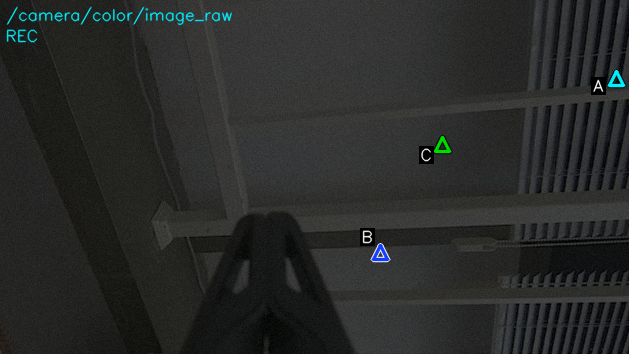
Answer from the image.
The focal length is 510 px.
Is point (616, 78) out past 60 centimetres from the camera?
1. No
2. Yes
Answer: 2. Yes
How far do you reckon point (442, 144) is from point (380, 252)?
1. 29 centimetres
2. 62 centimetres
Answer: 1. 29 centimetres
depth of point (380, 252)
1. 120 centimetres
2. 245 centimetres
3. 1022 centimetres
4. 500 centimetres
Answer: 1. 120 centimetres
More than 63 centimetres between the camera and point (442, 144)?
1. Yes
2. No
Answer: 1. Yes
